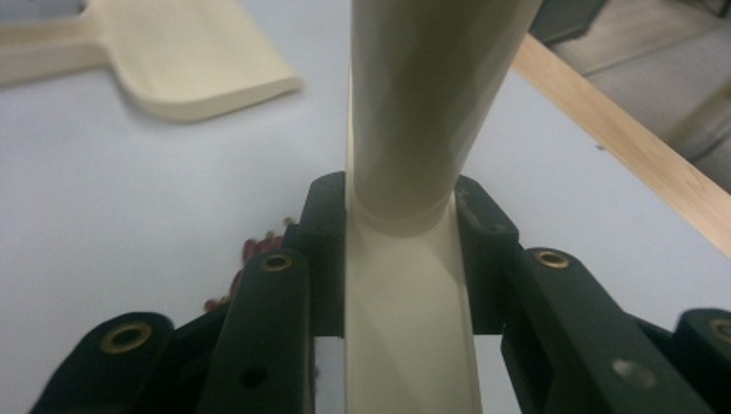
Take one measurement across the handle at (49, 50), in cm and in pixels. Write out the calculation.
Actual size ≈ 2.9 cm
Edge pixels: (44, 24), (54, 73)
Size in pixels = √((54 - 44)² + (73 - 24)²) = 50 px
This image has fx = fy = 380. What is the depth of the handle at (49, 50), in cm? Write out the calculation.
Depth = focal length × actual size / size in pixels = 380 × 2.9 / 50 = 22.0 cm
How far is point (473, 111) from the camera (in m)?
0.06
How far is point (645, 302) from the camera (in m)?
0.21
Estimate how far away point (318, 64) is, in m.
0.28
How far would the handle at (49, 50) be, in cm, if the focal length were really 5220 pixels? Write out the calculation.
Depth = focal length × actual size / size in pixels = 5220 × 2.9 / 50 = 302.8 cm
